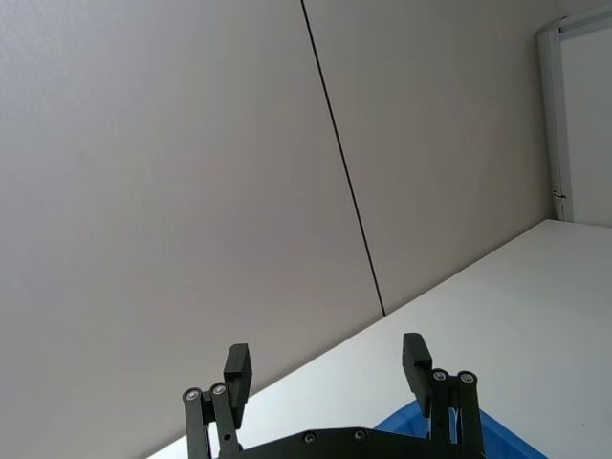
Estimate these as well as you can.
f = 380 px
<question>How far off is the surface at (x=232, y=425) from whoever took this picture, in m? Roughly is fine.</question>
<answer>I'd say 0.15 meters.</answer>
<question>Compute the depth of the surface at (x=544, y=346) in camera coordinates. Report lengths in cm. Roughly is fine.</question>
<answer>The surface at (x=544, y=346) sits about 45 centimeters away.</answer>
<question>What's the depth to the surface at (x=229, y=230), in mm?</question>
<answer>It's about 483 millimeters away.</answer>
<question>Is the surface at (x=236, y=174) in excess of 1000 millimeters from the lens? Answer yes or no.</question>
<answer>no</answer>
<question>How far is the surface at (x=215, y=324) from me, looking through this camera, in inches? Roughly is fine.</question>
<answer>19 inches, roughly.</answer>
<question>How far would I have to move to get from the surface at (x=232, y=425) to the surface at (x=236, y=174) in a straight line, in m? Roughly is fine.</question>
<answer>Close to 0.36 meters.</answer>
